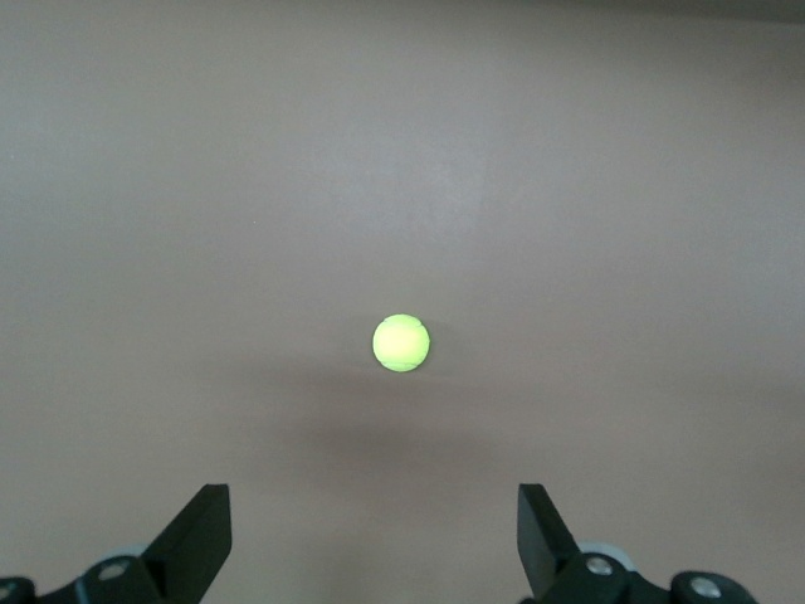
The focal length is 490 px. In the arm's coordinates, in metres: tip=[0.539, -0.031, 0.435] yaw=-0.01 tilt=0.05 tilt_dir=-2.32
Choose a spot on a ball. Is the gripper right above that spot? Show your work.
Ball: pixel (400, 344)
Going straight down, the gripper lands at: (408, 319)
Gap right in the image ≈ -0.009 m
Gap up in the image ≈ -0.026 m
Image right, in the arm's axes = (cos(yaw), sin(yaw)) = (cos(-0.01), sin(-0.01)) = (1.000, -0.010)
Image up, in the arm's axes = (-sin(yaw), cos(yaw)) = (0.010, 1.000)
Move = gap right × image right + gap up × image up = -0.009 × (1.000, -0.010) + (-0.026) × (0.010, 1.000) = (-0.009, -0.026) m
Goal = tip + move = (0.539, -0.031) + (-0.009, -0.026) = (0.530, -0.057) m
Length of the move = √((-0.009)² + (-0.026)²) = 0.028 m
Lined up (within 0.02 m)? 0.028 ≥ 0.02, so no
